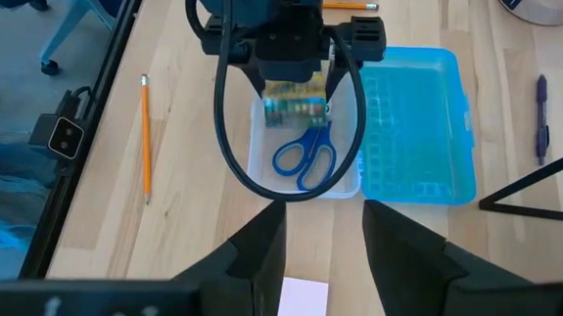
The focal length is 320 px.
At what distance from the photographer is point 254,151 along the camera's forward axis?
418mm

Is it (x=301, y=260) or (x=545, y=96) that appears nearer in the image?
(x=301, y=260)

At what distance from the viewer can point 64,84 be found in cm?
137.6

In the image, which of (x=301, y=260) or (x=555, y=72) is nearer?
(x=301, y=260)

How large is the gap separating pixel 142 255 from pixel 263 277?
0.363 metres

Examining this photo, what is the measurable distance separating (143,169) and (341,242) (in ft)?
0.878

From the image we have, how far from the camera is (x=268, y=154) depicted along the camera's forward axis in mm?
416

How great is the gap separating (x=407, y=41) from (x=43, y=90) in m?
1.496

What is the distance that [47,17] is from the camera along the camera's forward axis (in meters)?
1.514

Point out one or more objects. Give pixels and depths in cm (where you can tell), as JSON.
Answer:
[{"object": "blue-handled scissors", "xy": [306, 157], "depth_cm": 40.9}, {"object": "clear case", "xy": [262, 174]}, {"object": "blue lid", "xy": [414, 125], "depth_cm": 42.4}]

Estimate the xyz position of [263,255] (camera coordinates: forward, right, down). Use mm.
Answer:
(69, -4, 21)

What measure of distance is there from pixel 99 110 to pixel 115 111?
0.022 meters

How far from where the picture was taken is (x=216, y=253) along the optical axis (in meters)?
0.069

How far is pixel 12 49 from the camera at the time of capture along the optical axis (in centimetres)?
145.3

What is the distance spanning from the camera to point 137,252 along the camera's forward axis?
382mm

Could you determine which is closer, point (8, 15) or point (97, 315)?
point (97, 315)

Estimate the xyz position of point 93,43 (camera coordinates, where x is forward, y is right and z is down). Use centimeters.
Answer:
(145.1, -84.1, -51.3)

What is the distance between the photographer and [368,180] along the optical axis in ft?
1.307
